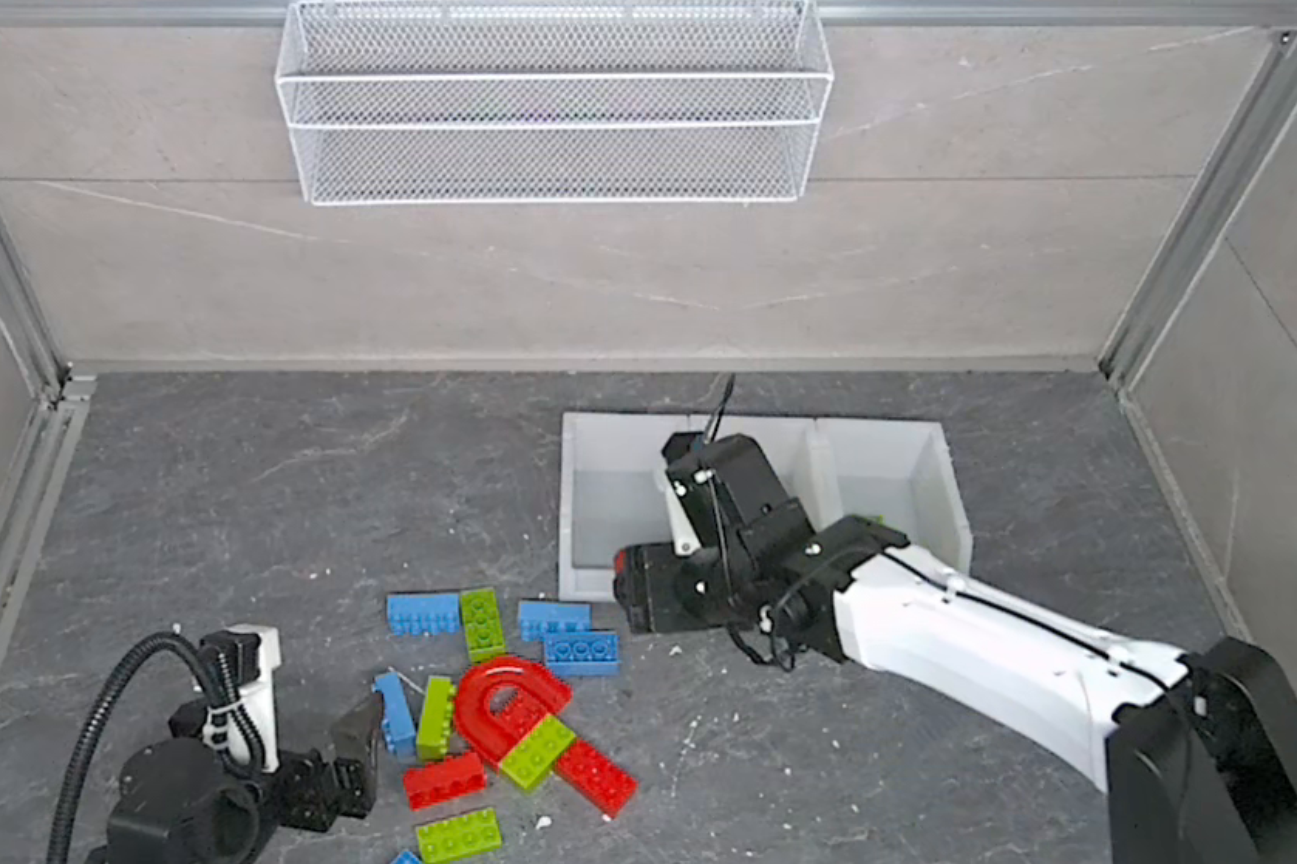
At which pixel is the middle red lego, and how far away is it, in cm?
(606, 784), 91.5 cm
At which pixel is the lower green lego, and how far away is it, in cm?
(484, 826), 89.9 cm
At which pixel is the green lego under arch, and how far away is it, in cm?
(538, 753), 93.0 cm
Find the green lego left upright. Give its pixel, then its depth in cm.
(436, 722), 93.8 cm
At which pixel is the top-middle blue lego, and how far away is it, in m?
(535, 619), 0.996 m
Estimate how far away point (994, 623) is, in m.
0.573
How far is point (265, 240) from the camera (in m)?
1.142
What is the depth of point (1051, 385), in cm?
123.0
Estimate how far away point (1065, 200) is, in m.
1.111
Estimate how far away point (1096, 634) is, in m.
0.548
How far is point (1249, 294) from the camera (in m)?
1.070
